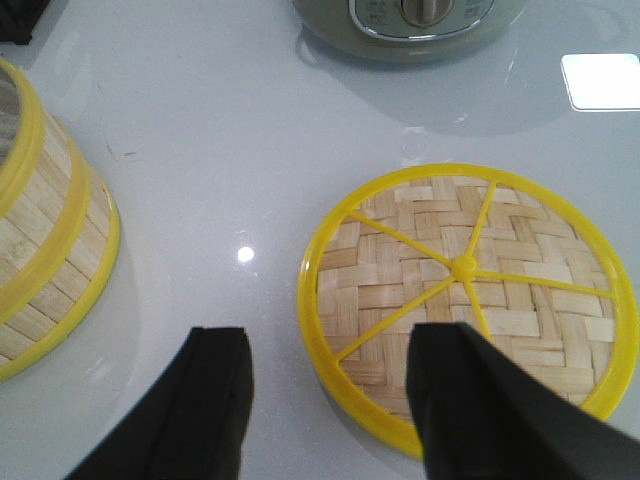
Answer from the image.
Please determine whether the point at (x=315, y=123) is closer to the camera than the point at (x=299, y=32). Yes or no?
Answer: Yes.
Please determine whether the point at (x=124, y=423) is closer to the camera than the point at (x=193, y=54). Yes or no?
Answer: Yes.
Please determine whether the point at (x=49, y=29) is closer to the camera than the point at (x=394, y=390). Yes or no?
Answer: No.
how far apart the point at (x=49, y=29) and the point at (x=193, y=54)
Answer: 19.3 cm.
